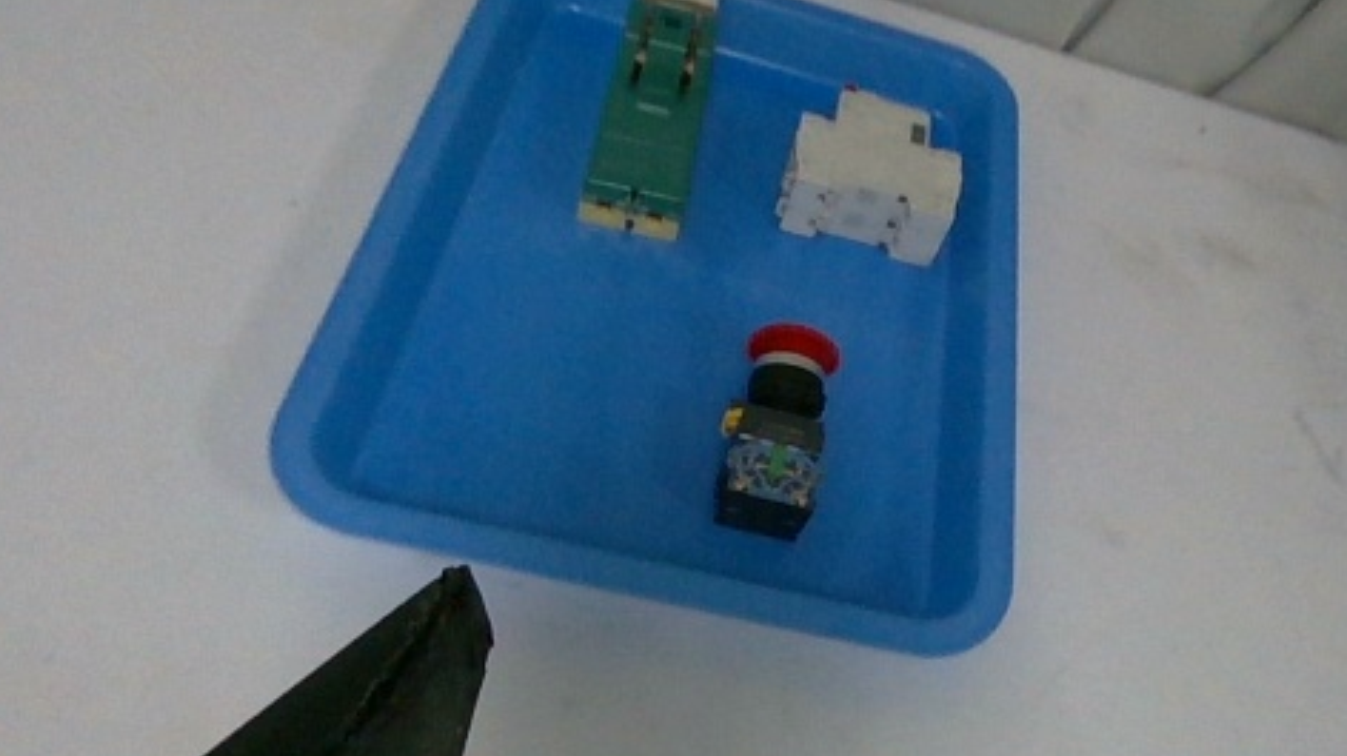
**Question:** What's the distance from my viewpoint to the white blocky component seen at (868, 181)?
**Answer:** 49.9 centimeters

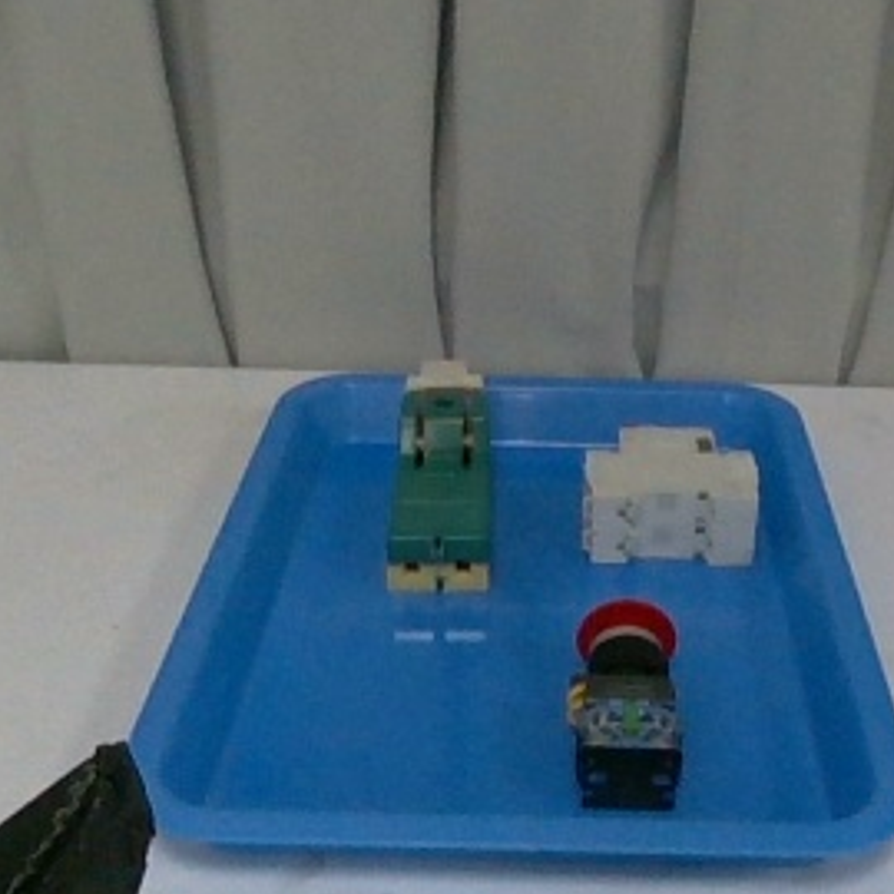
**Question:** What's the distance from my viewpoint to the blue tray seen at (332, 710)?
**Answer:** 50.8 centimeters

